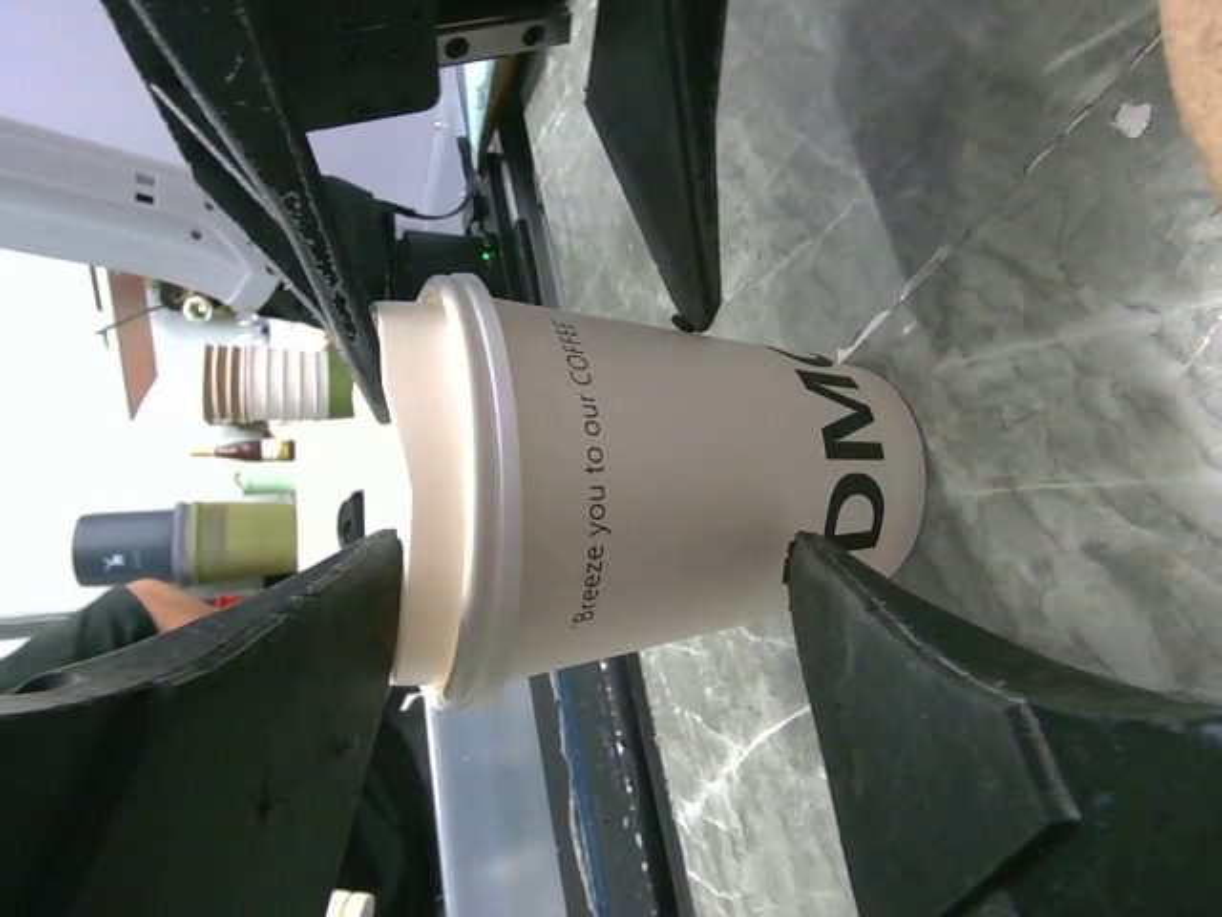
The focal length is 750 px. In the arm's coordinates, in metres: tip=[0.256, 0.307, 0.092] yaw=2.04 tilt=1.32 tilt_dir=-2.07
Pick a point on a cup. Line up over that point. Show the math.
Cup: pixel (617, 478)
Spot straight below the gripper: (895, 536)
Error right in the picture ≈ 0.016 m (measured parallel to the ground, though from here the point appears left of the landing spot)
Error up in the picture ≈ 0.013 m
Picture right, in the arm's axes = (cos(yaw), sin(yaw)) = (cos(2.04), sin(2.04)) = (-0.452, 0.892)
Picture up, in the arm's axes = (-sin(yaw), cos(yaw)) = (-0.892, -0.452)
Move = error right · picture right + error up · picture up = 0.016 · (-0.452, 0.892) + 0.013 · (-0.892, -0.452) = (-0.019, 0.008) m
Goal = tip + move = (0.256, 0.307) + (-0.019, 0.008) = (0.237, 0.315) m
Length of the move = √((-0.019)² + 0.008²) = 0.021 m
Lined up already (within 0.02 m)? 0.021 ≥ 0.02, so no
